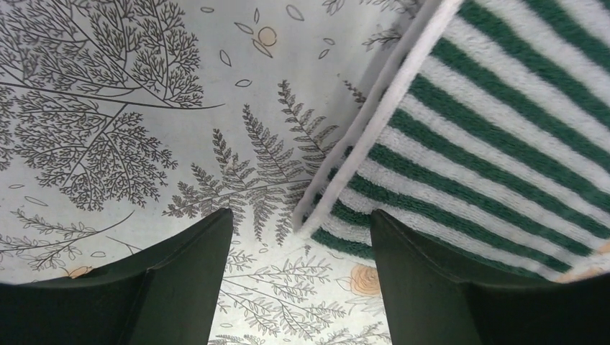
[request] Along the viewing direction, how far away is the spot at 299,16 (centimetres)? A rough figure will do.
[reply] About 12 cm.
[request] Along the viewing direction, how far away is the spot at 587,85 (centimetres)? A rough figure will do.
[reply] About 16 cm.
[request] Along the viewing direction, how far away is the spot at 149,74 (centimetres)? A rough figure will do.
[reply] About 13 cm.
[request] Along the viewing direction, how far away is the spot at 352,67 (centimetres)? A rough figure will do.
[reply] About 14 cm.
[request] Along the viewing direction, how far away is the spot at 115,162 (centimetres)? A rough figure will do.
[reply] About 14 cm.
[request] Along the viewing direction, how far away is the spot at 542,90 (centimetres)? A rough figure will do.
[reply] About 16 cm.
